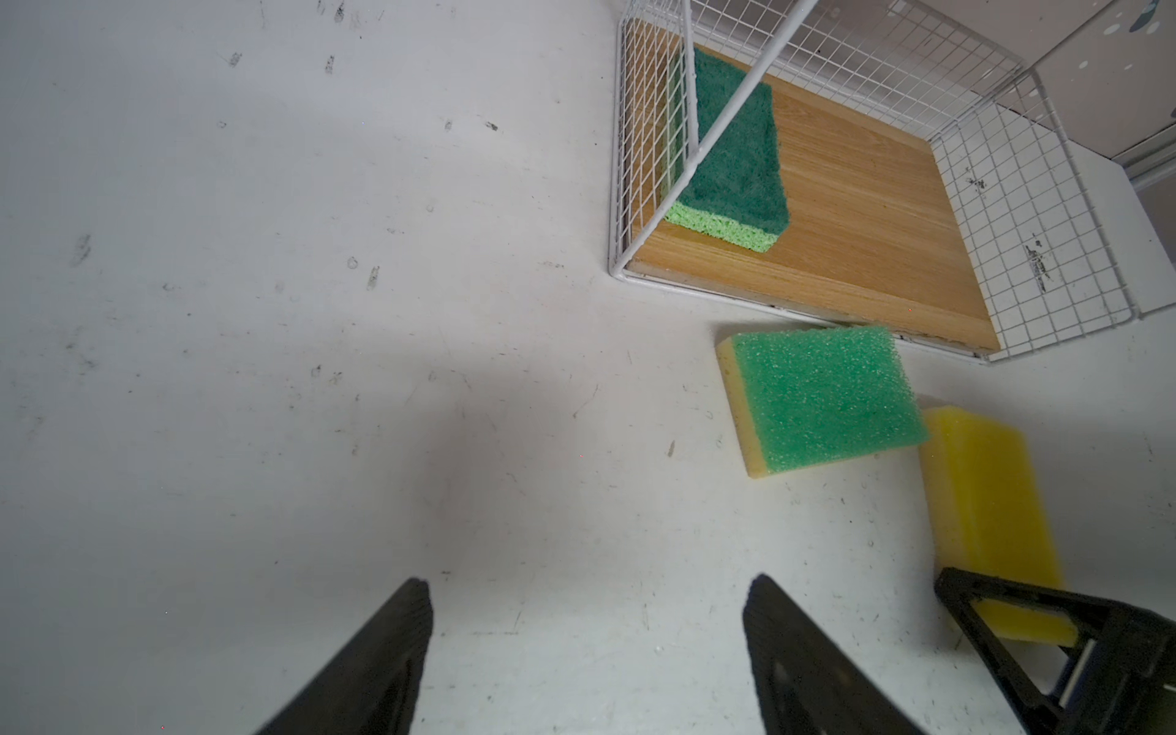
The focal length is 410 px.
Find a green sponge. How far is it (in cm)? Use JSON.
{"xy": [818, 391], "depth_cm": 22.3}
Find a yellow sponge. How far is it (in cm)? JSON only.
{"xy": [990, 527], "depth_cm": 22.7}
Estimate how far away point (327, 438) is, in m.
0.161
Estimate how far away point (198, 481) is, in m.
0.145
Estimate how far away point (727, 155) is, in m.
0.239
